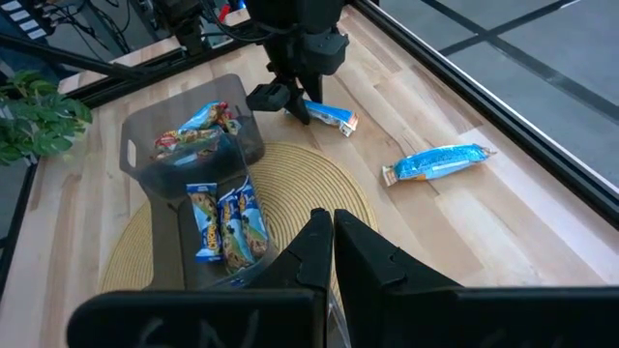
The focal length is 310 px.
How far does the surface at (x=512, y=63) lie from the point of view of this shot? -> roughly 66.9 inches
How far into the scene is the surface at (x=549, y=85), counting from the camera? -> roughly 61.1 inches
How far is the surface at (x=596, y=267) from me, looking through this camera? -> roughly 12.1 inches
